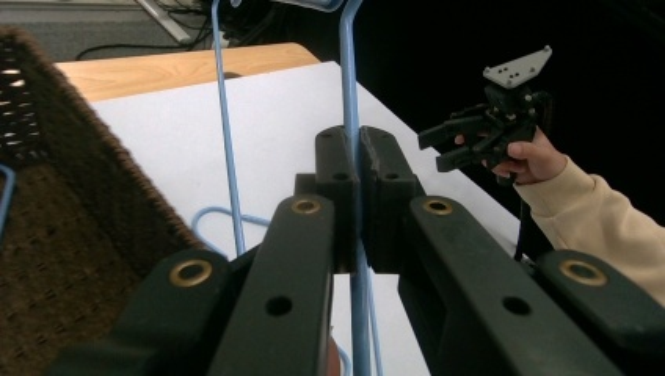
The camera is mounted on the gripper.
The basket at 69,206 has a depth from the camera of 29.1 cm.
Between the spot at pixel 308,80 and the spot at pixel 44,74, the lens is nearest to the spot at pixel 44,74.
The spot at pixel 195,21 appears at a camera distance of 189.8 cm.
From the lens, the spot at pixel 35,276 is about 24.8 cm away.
In this photo, of the spot at pixel 145,185 and the spot at pixel 405,206, the one closer to the camera is the spot at pixel 405,206.
The basket at 69,206 lies at a distance from the spot at pixel 35,276 of about 6.6 cm.
